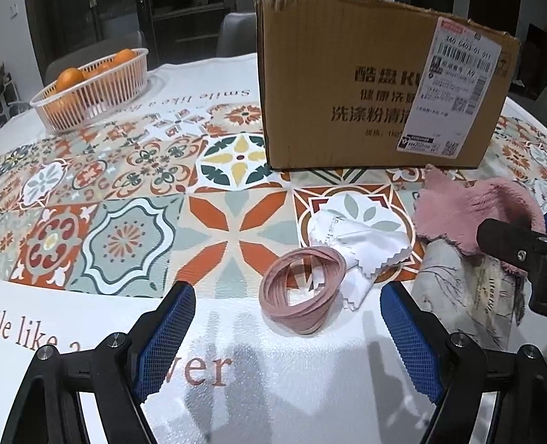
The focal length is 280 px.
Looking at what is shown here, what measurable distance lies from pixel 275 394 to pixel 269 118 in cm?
18.4

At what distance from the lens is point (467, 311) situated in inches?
4.74

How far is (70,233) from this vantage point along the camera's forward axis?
7.97 inches

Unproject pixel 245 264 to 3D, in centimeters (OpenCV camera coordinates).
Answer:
(-1.8, 2.7, 17.8)

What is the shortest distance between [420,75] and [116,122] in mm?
397

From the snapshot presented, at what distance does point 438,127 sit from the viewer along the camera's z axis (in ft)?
0.658

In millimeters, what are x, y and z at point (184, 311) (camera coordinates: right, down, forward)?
(-36, 36, 105)

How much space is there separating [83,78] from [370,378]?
59.5cm

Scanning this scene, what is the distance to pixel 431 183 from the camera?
212 millimetres

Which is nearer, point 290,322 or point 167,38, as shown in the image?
point 290,322

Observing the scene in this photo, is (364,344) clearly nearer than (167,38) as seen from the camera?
Yes

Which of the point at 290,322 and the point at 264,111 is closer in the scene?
the point at 290,322

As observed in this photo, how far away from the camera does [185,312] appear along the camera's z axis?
0.347 feet

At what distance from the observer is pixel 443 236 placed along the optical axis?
14.8cm

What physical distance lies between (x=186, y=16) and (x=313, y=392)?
346.5 centimetres

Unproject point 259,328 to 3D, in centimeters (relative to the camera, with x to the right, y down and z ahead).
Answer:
(-0.8, 6.0, 14.8)

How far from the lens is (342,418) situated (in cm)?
11.0

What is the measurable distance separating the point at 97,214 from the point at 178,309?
0.176 m

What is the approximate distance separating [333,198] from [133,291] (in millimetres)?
164

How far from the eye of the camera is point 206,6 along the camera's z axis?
2.327 meters

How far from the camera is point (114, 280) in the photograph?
0.171 meters

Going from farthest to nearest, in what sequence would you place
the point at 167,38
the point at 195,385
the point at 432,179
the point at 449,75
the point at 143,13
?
the point at 167,38
the point at 143,13
the point at 432,179
the point at 449,75
the point at 195,385

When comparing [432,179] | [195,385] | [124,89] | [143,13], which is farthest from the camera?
[143,13]
